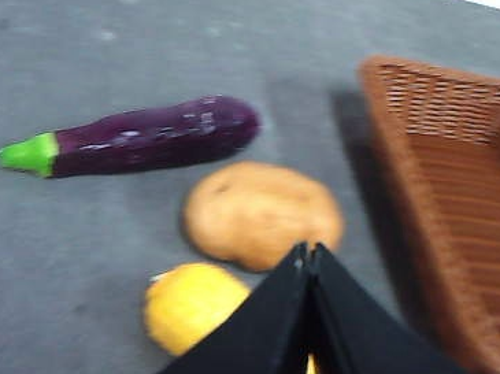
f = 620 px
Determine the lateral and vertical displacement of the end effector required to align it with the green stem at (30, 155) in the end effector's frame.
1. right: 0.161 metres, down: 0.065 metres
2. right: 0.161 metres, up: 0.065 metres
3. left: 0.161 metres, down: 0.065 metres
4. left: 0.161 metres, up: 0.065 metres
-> 3
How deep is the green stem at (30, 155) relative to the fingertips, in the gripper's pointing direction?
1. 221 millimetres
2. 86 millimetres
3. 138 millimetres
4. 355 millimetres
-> 1
